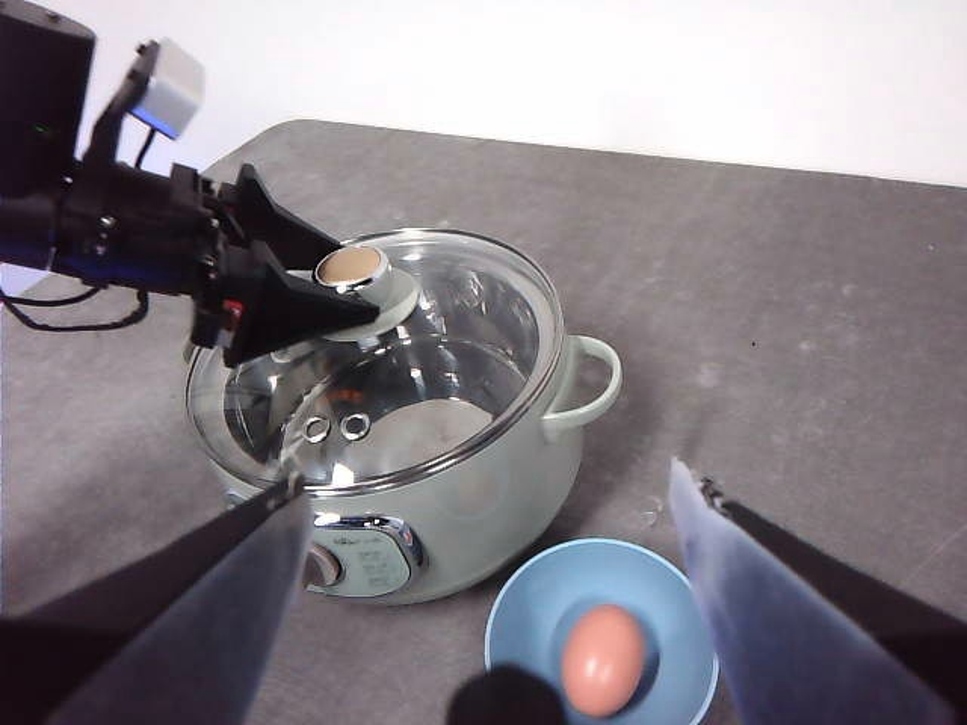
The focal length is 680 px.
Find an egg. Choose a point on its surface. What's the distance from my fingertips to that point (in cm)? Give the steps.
Where the fingertips would meet: at (495, 491), depth ≈ 13.4 cm
Egg: at (600, 660), depth ≈ 36.2 cm
Forward = object depth - fingertip depth = 36.2 - 13.4 = 22.8 cm
Right of the fingertips ≈ 5.6 cm
Down from the fingertips ≈ 13.4 cm
Distance = √(forward² + right² + down²) = √(22.8² + 5.6² + 13.4²) = 27.0 cm
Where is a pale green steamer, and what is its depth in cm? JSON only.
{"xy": [522, 459], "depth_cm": 38.1}
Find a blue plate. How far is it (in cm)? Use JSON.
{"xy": [522, 612], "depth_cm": 38.8}
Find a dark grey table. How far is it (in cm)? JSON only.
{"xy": [787, 302], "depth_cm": 59.1}
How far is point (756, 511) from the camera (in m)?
0.453
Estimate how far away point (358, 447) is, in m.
0.509
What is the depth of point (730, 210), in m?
0.701
